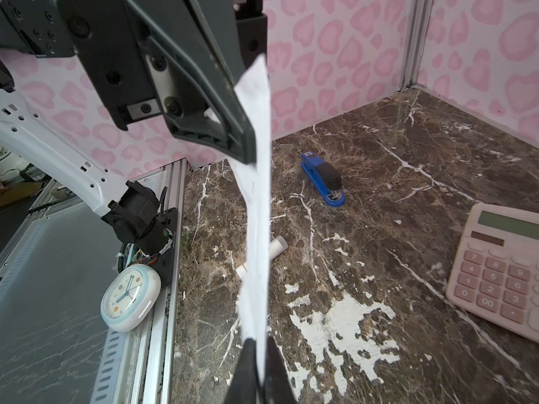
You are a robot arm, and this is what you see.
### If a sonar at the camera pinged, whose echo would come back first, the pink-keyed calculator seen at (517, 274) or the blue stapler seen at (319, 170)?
the pink-keyed calculator

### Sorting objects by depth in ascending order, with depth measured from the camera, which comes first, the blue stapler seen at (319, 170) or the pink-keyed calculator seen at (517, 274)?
the pink-keyed calculator

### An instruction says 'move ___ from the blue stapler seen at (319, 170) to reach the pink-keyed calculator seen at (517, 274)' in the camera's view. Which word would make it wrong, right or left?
left

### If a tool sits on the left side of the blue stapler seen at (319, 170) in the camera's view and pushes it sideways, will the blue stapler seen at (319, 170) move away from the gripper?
yes

